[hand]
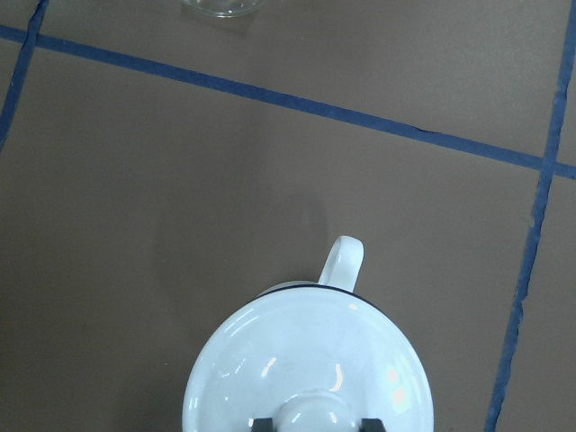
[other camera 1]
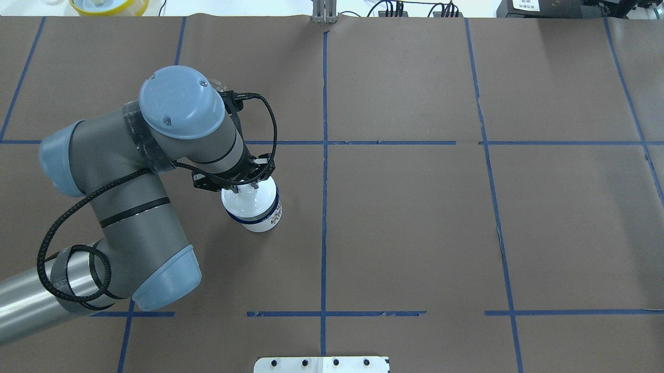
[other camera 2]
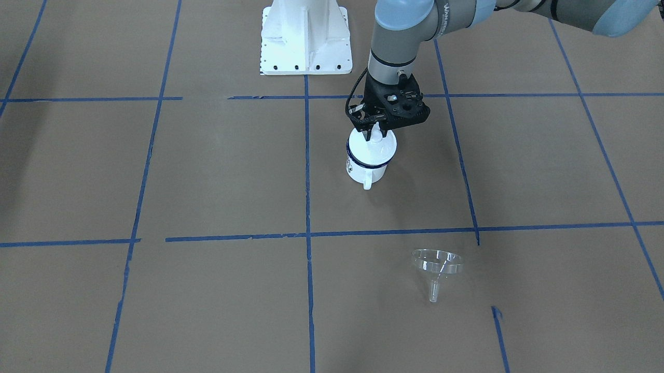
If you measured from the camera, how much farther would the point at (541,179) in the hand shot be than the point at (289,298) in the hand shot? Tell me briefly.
That's about 11.8 centimetres.
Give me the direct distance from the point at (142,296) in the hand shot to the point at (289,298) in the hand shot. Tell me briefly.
About 15.3 centimetres apart.
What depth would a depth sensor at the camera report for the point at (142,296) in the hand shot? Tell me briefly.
The point at (142,296) in the hand shot sits about 30.1 centimetres away.
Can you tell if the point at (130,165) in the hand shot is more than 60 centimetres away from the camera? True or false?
false
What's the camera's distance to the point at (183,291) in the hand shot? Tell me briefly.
That's 30.2 centimetres.
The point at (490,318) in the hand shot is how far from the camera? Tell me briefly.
I'd estimate 30.4 centimetres.
